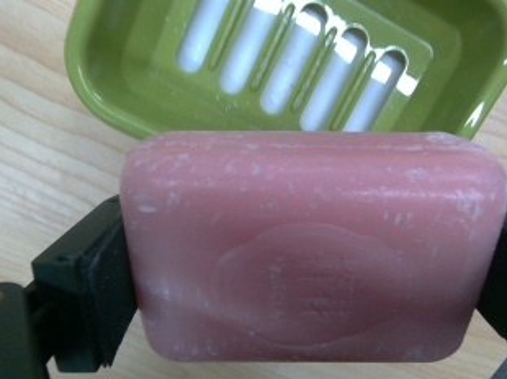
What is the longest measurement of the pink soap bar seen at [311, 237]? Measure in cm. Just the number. 7.4
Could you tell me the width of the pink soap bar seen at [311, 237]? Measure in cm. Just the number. 5.0
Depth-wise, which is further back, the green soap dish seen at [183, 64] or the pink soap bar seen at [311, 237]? green soap dish
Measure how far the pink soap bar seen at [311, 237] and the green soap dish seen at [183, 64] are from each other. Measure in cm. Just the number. 10.0
